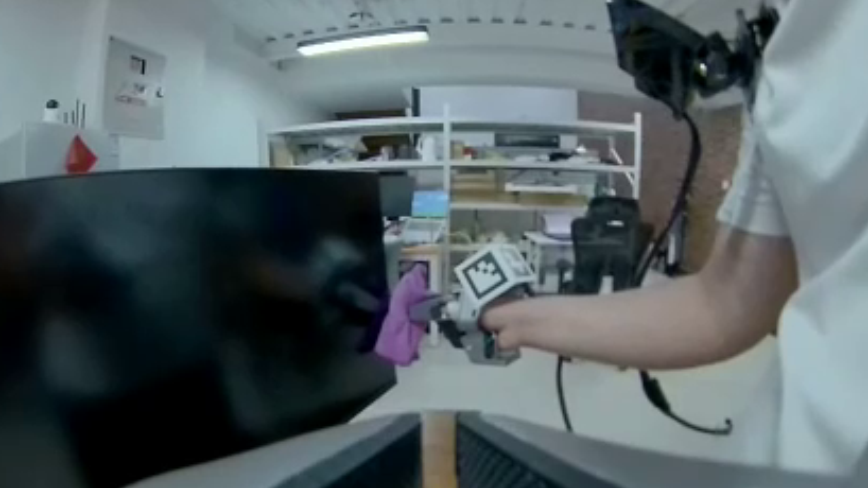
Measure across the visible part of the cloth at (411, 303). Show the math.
Actual size ≈ 16.7 cm
Opposite edges: (393, 364), (423, 267)
Size in pixels = √((423 − 393)² + (364 − 267)²) = 102 px
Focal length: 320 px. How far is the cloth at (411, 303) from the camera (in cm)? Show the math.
Distance from the camera = focal length × actual size / size in pixels = 320 × 16.7 / 102 = 52.4 cm
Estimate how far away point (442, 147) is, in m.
2.980
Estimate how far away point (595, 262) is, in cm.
181.1
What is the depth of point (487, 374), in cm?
188.0
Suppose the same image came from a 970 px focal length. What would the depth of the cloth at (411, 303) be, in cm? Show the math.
Distance from the camera = focal length × actual size / size in pixels = 970 × 16.7 / 102 = 158.8 cm
